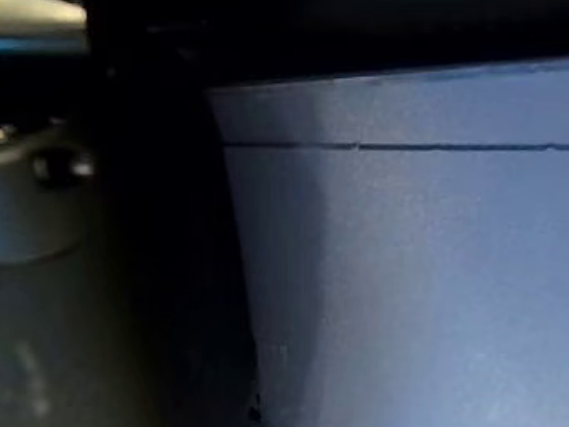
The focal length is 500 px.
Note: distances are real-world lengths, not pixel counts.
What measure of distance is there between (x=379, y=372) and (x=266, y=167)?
0.037 metres

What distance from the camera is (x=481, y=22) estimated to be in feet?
0.199

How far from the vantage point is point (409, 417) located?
8.1 centimetres

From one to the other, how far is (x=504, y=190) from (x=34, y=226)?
0.052m

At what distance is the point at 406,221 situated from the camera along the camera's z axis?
6.6 cm

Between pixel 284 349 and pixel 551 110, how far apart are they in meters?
0.057

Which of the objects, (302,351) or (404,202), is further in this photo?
(302,351)

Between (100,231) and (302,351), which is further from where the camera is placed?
(302,351)

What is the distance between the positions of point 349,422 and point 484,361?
0.097 ft

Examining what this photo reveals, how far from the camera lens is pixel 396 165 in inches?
2.53

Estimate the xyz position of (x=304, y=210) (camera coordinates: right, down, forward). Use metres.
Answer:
(0.003, 0.000, 0.074)

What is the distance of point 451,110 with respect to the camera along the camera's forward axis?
6.0cm

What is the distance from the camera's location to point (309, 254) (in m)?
0.078

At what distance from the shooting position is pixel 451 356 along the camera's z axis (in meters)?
0.072

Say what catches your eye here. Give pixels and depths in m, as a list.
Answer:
- cover [564,369]: 0.067 m

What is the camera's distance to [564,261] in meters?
0.061

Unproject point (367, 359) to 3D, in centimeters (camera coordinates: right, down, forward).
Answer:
(1.3, 2.3, 8.0)

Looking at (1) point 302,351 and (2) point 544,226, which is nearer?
(2) point 544,226
